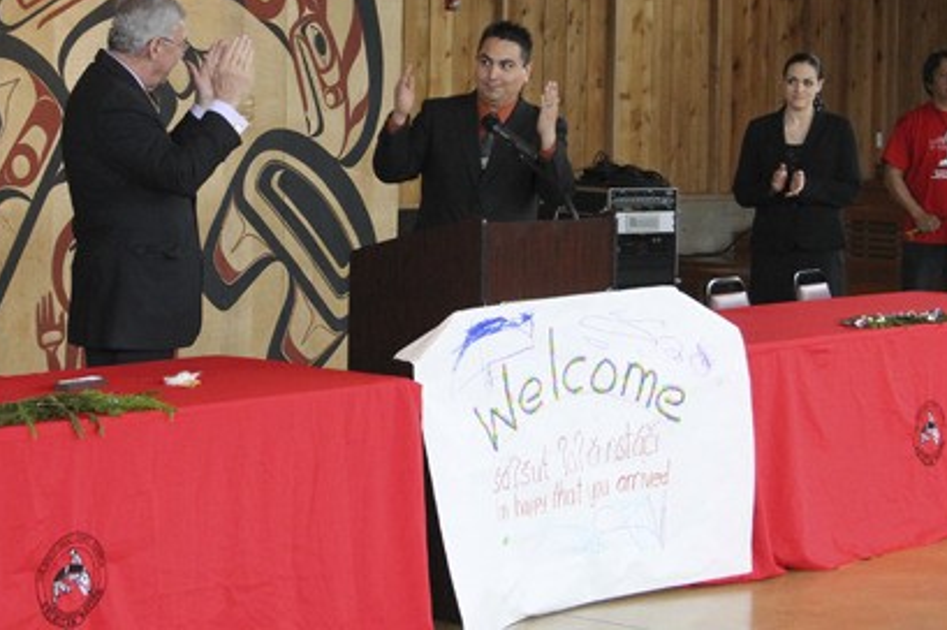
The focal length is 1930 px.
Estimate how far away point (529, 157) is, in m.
4.768
